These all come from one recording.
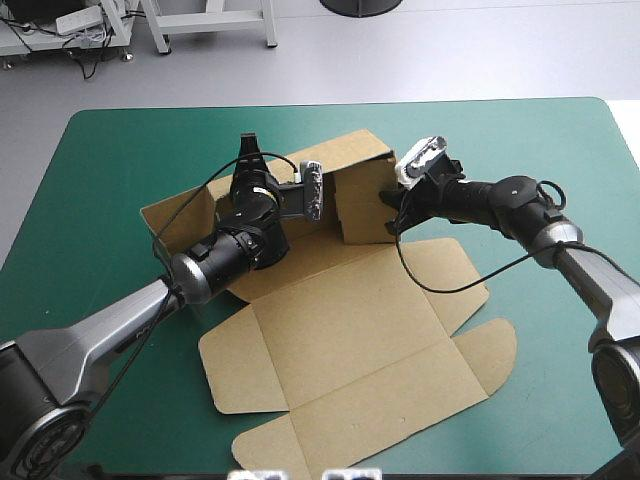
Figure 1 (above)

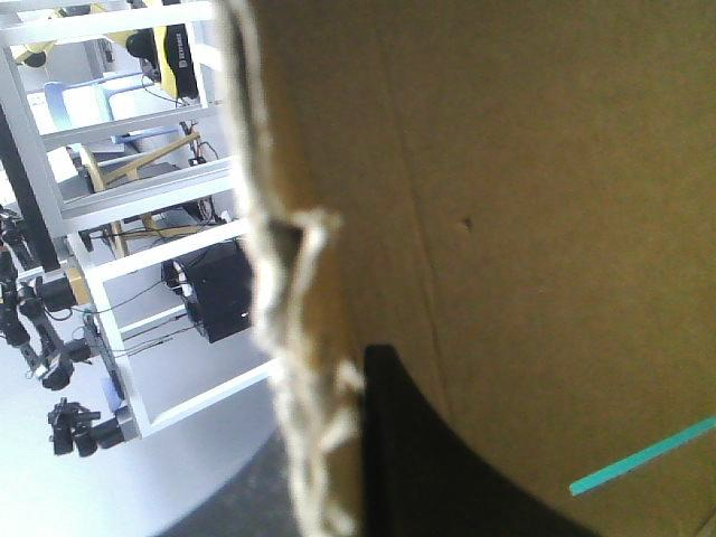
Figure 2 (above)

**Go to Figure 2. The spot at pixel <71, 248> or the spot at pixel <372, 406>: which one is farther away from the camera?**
the spot at pixel <71, 248>

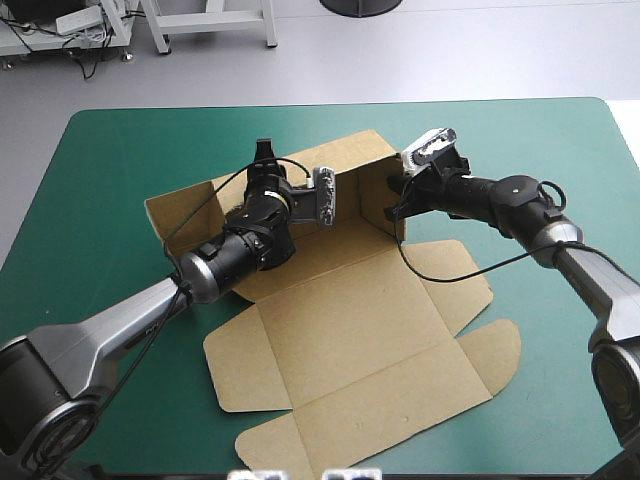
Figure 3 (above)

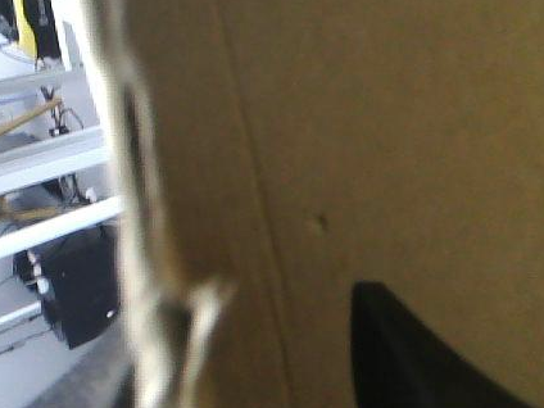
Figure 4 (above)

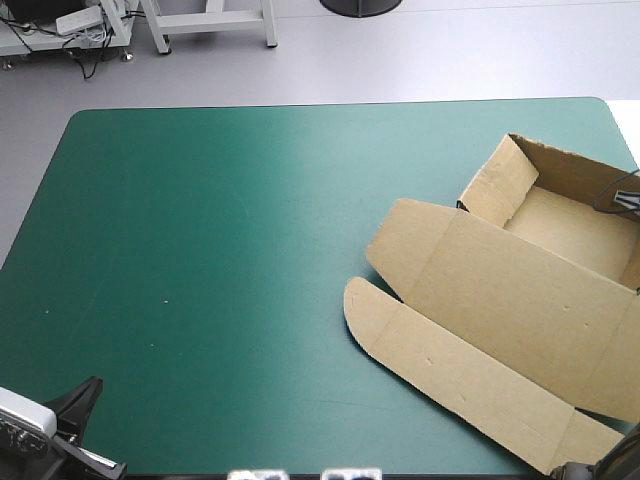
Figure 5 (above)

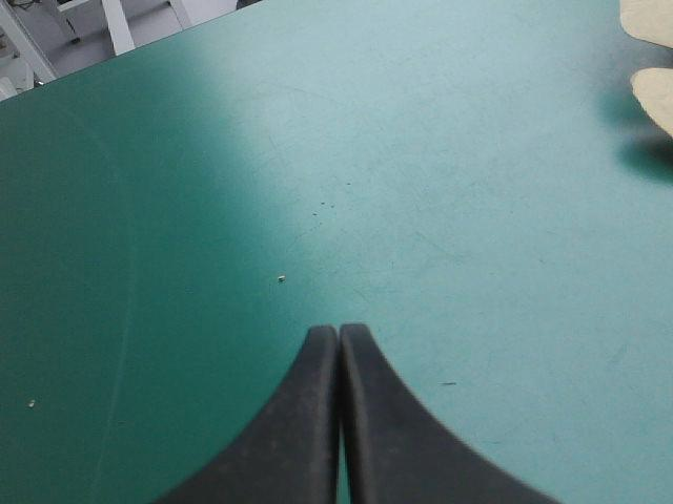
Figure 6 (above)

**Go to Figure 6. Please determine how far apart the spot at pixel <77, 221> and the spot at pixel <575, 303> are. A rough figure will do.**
roughly 0.4 metres

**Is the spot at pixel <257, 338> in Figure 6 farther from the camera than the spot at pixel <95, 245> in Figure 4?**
no

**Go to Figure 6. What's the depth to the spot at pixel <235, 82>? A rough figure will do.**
roughly 0.6 metres

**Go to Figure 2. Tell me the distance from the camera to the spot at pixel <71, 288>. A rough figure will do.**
roughly 1.9 metres

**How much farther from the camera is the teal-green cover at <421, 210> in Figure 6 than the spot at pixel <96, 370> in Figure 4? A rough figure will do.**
0.3 metres

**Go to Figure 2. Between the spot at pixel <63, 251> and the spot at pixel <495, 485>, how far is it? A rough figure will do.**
roughly 2.2 metres

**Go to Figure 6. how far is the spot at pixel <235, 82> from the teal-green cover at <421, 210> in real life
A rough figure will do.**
roughly 0.3 metres

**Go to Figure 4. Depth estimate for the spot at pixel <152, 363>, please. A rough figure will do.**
roughly 0.1 metres

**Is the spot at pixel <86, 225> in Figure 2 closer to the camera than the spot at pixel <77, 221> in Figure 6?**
no

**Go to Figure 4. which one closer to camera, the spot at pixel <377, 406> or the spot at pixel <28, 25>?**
the spot at pixel <377, 406>

